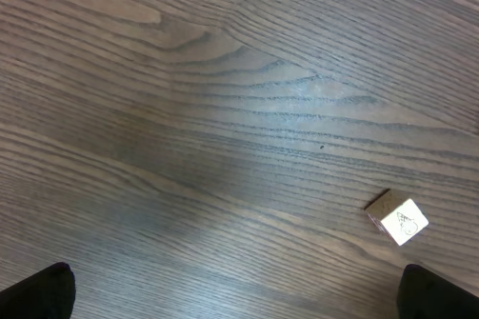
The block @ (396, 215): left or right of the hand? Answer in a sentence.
Horizontally, the block @ (396, 215) is offset from the gripper to the right.
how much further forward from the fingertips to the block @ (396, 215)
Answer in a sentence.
Projected onto the approach axis, the distance from the fingertips to the block @ (396, 215) comes to 137 millimetres.
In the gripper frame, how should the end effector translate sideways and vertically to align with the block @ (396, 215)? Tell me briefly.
The gripper should go 133 millimetres right and 68 millimetres down.
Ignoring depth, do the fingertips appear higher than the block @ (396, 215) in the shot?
No.
